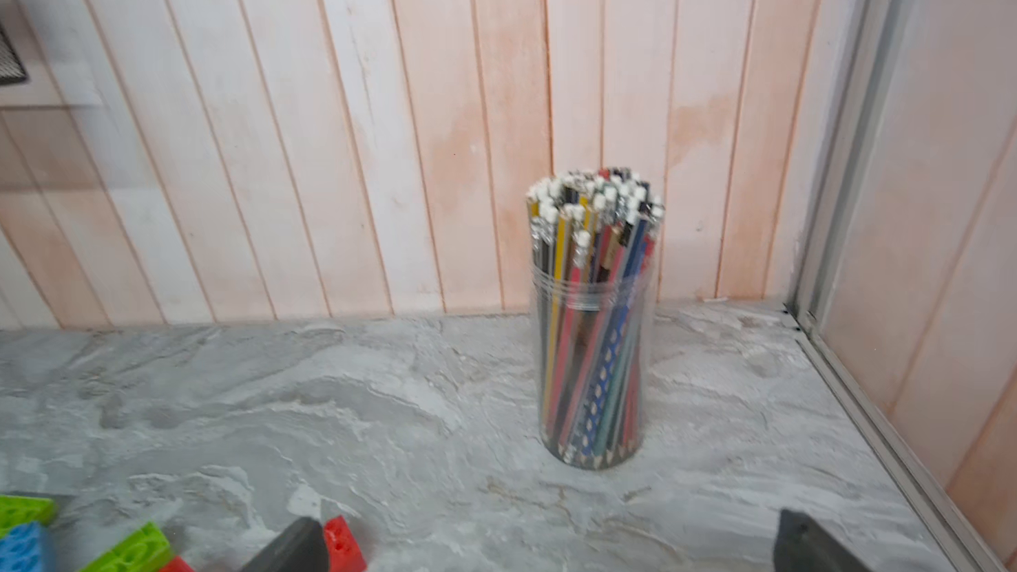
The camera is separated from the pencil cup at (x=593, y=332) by 288 millimeters.
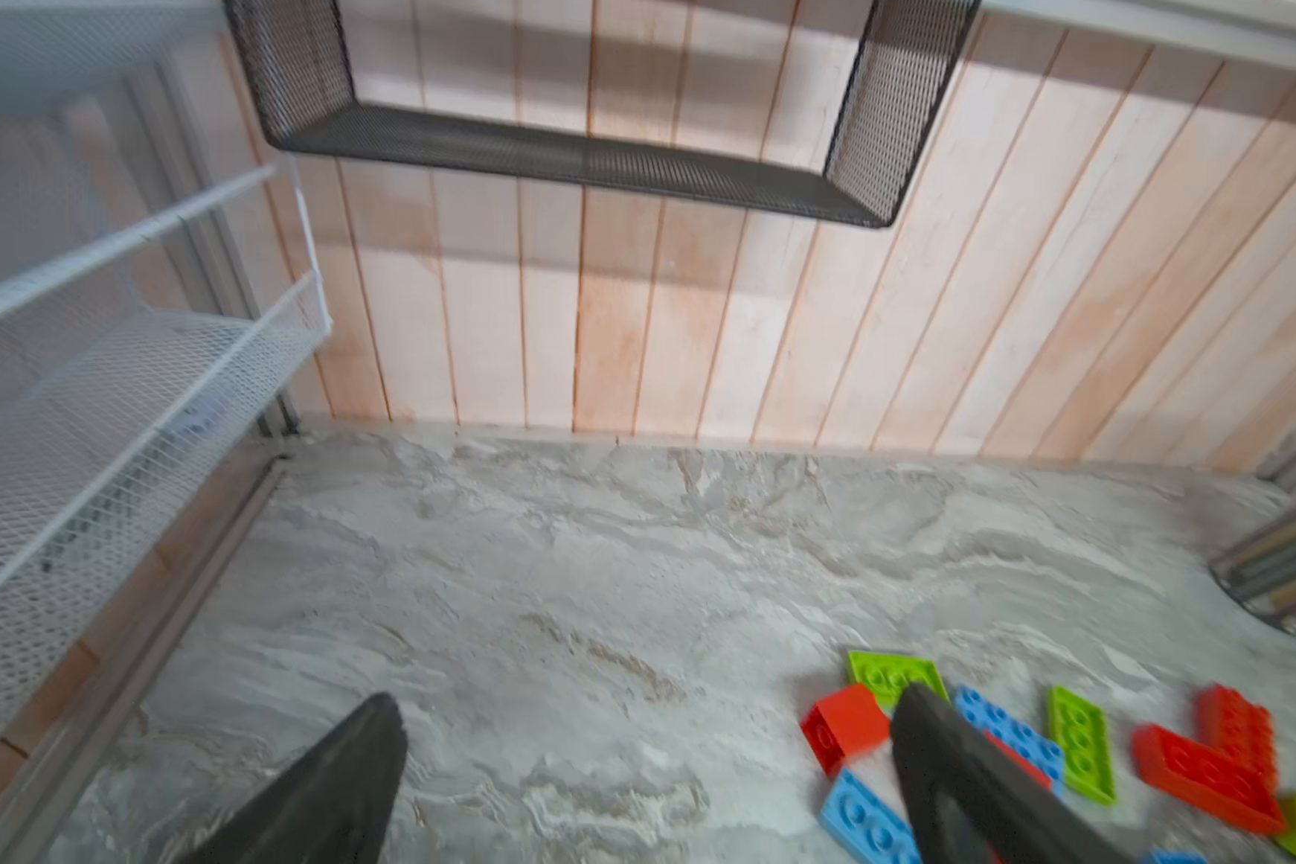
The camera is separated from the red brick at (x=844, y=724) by 304 millimeters.
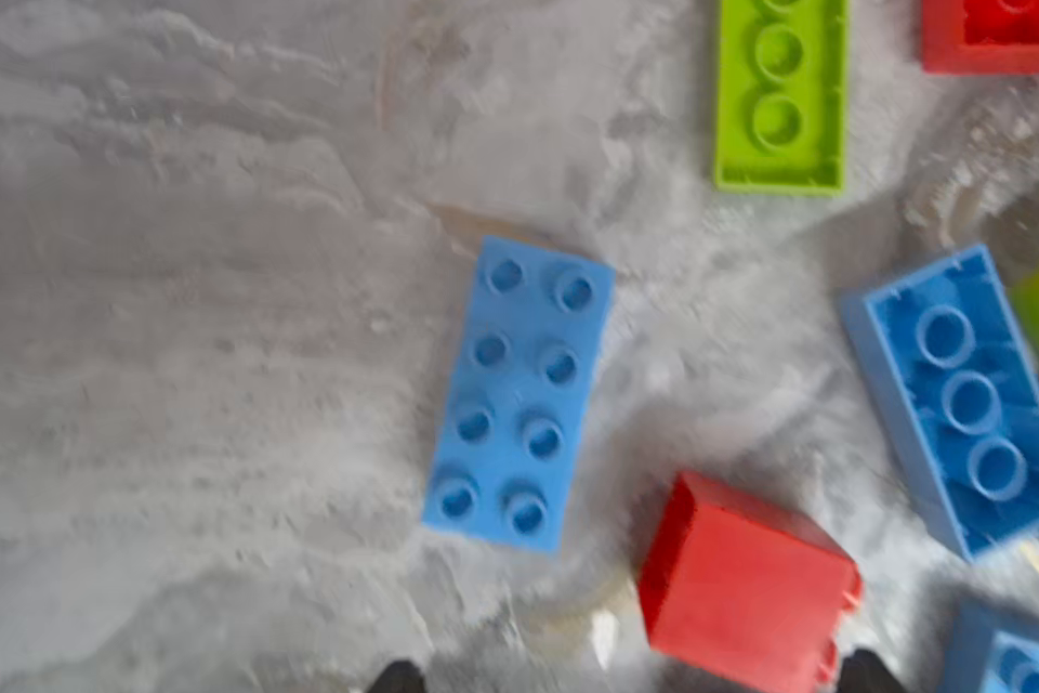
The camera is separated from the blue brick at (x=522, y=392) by 167 millimeters.
